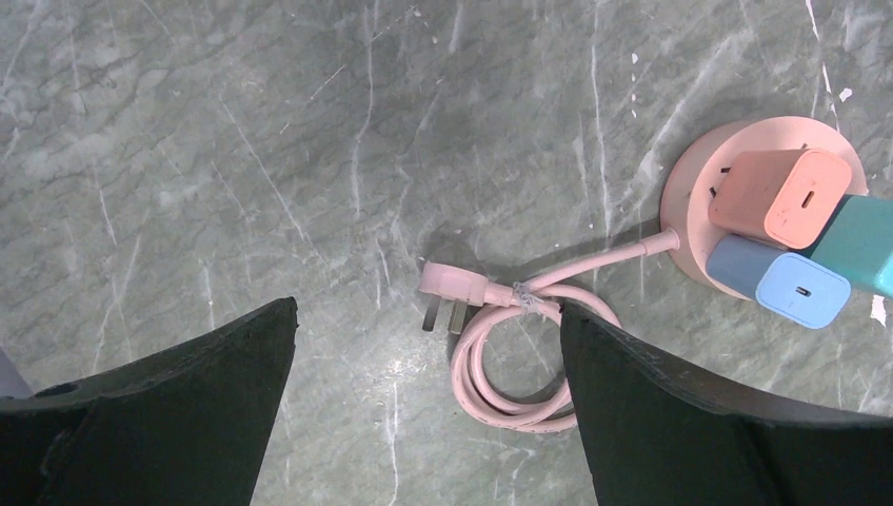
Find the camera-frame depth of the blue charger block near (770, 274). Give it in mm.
Approx. 205 mm.
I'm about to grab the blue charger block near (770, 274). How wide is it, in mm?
Approx. 26 mm.
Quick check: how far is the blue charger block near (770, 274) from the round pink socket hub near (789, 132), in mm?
Approx. 85 mm.
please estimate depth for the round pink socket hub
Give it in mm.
Approx. 235 mm.
